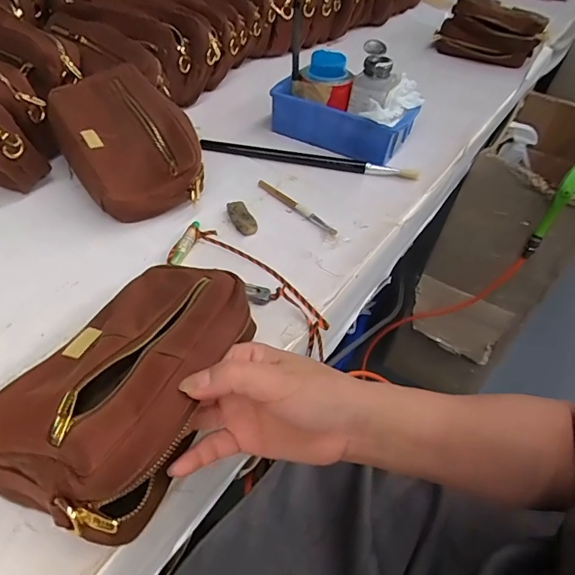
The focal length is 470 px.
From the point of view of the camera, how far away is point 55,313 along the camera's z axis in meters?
0.418

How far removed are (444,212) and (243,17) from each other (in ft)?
1.835

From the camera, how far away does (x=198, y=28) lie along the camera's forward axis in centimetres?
69.1

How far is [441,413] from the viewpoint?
1.042ft

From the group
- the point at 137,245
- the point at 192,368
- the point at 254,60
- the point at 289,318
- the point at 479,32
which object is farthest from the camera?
the point at 479,32

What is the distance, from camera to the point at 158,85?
0.650 metres

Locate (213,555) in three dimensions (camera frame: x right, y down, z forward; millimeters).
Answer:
(-73, 265, 467)

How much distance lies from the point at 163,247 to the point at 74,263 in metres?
0.087

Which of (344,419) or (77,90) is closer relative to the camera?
(344,419)

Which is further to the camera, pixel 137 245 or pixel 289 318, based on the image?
pixel 137 245

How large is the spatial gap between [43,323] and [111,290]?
0.211ft

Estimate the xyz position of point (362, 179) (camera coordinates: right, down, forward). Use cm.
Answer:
(10.3, -14.8, 62.9)

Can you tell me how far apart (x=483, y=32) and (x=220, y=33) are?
0.626 meters

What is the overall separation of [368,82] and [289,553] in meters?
0.611

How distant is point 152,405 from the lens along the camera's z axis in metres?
0.267

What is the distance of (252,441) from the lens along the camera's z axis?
31.1cm

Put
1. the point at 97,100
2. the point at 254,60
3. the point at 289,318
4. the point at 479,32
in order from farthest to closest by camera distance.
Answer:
the point at 479,32, the point at 254,60, the point at 97,100, the point at 289,318

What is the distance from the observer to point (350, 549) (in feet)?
1.529

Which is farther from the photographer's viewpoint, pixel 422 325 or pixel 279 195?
pixel 422 325

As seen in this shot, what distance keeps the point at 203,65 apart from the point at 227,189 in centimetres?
28.5

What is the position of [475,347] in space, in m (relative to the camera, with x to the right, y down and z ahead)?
(0.452, 0.145, 1.116)

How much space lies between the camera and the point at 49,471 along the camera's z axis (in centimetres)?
26.1

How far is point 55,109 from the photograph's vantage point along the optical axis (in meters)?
0.541
